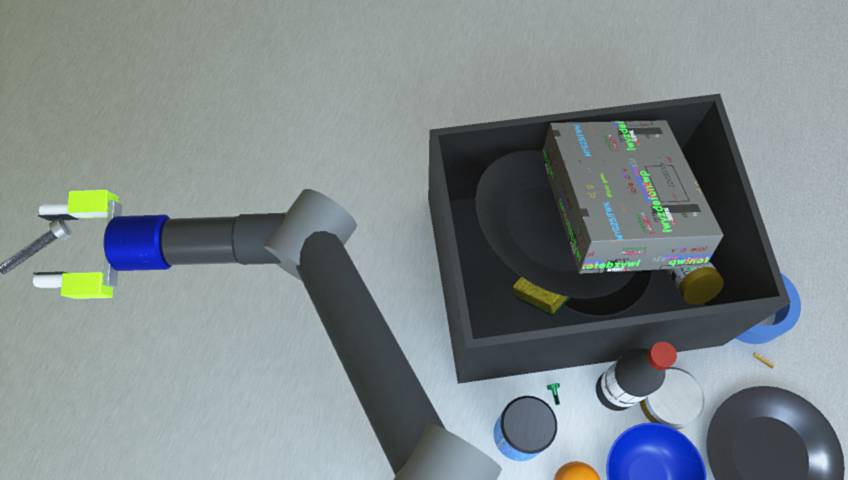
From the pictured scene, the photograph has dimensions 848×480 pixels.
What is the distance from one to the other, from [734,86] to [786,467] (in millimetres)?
627

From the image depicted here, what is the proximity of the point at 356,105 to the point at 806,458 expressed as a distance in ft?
2.852

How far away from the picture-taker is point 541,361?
1.025 m

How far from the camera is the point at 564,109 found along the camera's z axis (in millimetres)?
1262

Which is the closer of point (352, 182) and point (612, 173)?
point (612, 173)

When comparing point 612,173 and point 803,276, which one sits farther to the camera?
point 803,276

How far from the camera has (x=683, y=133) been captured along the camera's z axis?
1.092 metres

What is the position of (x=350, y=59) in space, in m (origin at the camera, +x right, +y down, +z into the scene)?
(-0.128, -0.314, 1.298)

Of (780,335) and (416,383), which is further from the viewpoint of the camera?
(780,335)

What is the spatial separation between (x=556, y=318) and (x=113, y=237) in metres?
0.648

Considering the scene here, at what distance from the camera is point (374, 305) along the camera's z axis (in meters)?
0.667

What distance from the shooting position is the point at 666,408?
41.09 inches

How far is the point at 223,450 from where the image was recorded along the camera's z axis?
1.055m

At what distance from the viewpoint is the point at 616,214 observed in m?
0.890

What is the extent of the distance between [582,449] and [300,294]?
472mm

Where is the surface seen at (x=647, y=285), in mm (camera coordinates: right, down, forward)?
(327, 67, 1093)

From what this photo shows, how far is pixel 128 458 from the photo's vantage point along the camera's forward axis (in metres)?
1.050

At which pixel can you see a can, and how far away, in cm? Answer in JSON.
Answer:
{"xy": [525, 428], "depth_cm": 96.0}
